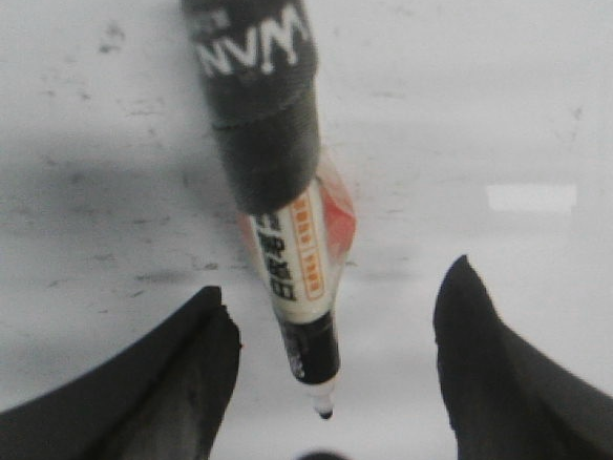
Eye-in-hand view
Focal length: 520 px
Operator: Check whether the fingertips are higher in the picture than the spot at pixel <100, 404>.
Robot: yes
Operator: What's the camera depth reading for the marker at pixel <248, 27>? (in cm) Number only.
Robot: 7.7
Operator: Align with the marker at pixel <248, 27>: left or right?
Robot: left
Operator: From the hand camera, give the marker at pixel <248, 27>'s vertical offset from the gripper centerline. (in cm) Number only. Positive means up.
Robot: +7.0
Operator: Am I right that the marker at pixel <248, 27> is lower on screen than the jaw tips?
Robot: no
